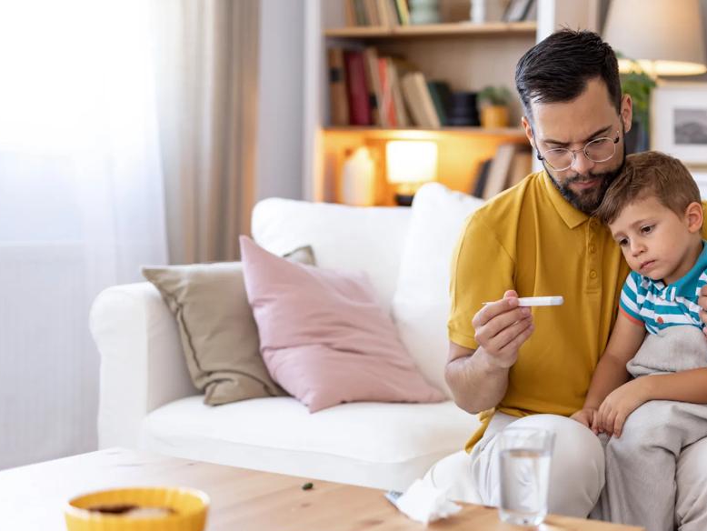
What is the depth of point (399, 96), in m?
4.031
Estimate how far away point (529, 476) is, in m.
1.166
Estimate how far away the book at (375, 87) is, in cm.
405.1
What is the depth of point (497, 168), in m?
3.869
